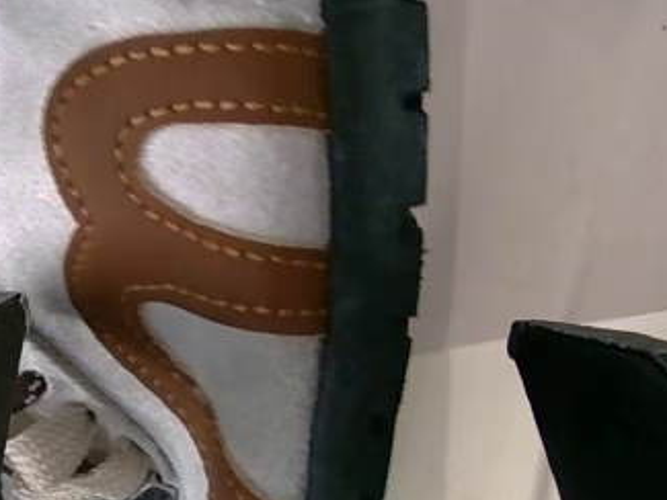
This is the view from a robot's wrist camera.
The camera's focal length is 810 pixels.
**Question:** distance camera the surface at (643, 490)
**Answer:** 8.2 centimeters

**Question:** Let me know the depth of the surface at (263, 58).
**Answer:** 10.0 centimeters

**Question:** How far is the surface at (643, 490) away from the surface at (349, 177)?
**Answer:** 4.6 centimeters

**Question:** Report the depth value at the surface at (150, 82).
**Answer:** 10.2 centimeters

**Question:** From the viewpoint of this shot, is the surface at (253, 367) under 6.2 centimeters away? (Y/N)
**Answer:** N

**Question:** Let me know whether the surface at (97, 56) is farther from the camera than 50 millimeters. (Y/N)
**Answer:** Y

